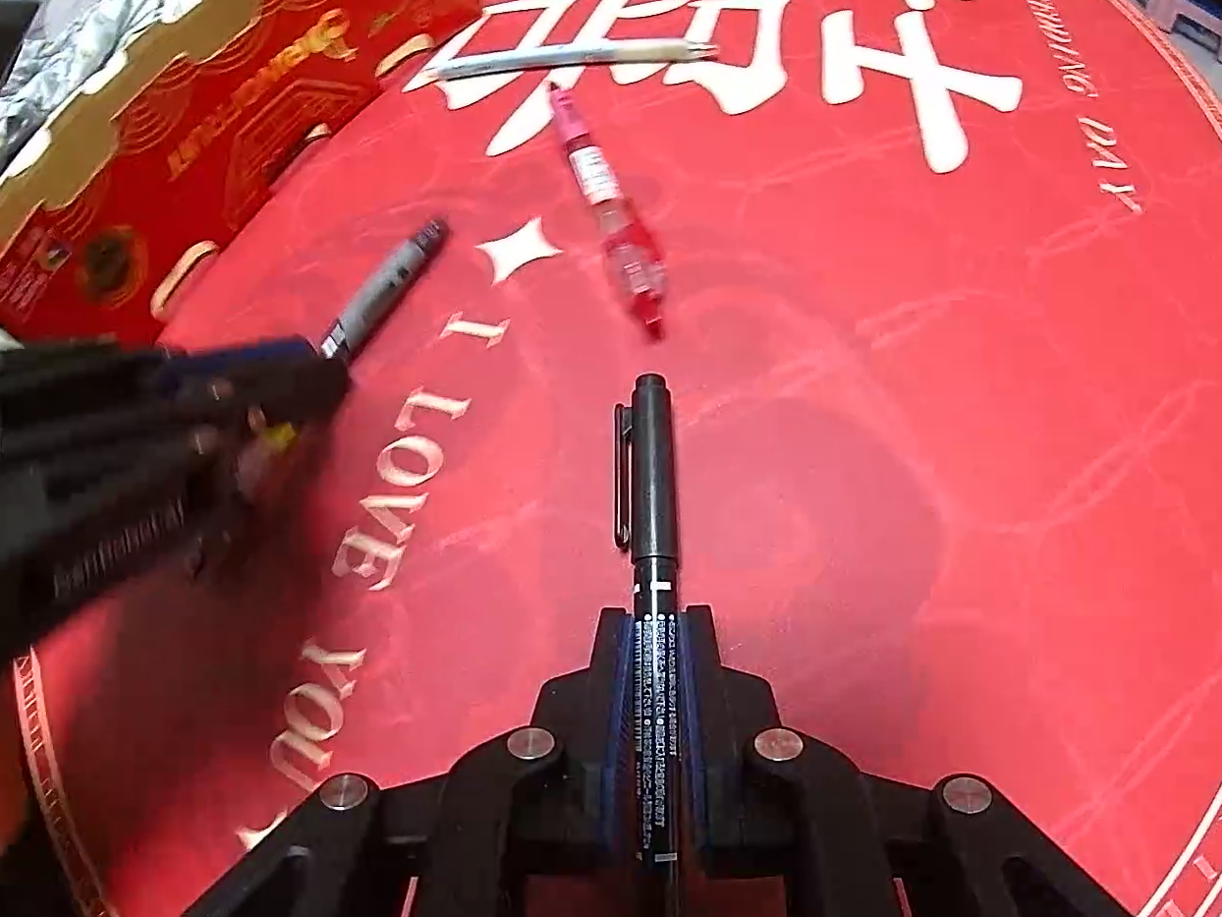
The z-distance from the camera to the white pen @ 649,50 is 21cm.
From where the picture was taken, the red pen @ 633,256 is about 17cm away.
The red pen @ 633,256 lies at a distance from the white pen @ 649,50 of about 13cm.
